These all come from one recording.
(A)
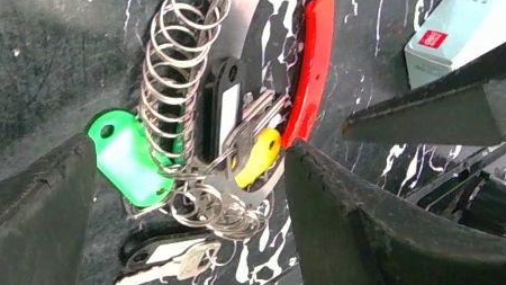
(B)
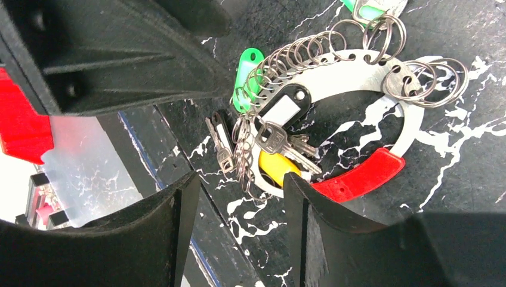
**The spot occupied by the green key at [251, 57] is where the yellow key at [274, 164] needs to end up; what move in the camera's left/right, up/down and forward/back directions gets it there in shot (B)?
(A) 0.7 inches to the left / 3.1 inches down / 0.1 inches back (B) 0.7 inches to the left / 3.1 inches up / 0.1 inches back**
B

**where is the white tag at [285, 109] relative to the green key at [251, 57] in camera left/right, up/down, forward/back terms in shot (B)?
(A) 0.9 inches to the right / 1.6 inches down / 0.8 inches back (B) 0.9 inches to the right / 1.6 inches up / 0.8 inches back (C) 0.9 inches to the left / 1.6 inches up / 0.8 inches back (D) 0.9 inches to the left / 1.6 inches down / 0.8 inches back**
A

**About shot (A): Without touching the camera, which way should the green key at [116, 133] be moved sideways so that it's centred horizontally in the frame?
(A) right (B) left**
A

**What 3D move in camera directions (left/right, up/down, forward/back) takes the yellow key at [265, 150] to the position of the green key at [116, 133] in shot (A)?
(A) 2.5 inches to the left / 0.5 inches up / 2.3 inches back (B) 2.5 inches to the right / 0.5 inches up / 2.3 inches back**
A

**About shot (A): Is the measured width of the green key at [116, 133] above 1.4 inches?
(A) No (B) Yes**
A

